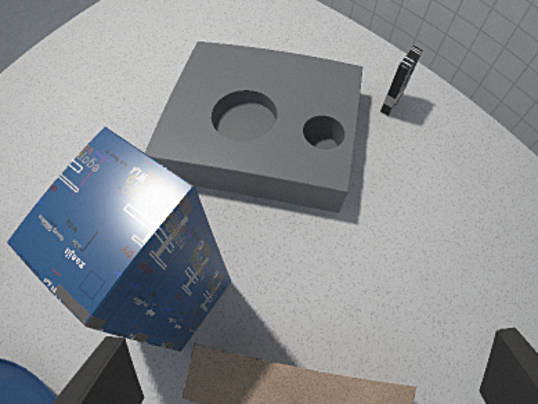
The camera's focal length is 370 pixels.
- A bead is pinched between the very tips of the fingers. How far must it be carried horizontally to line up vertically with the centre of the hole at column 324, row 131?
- Approx. 18 centimeters
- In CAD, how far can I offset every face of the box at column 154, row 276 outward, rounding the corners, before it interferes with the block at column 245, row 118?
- Approx. 5 centimeters
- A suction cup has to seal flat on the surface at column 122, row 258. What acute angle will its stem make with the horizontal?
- Approx. 89 deg
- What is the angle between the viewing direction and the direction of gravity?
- Approx. 26 deg
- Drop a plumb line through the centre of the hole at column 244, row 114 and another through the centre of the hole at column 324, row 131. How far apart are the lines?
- Approx. 7 centimeters
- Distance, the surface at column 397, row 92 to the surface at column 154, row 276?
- Approx. 27 centimeters
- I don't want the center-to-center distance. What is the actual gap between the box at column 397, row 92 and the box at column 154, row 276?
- Approx. 22 centimeters
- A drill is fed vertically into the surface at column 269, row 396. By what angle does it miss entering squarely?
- Approx. 0 deg
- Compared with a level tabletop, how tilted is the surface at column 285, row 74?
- Approx. 0 deg
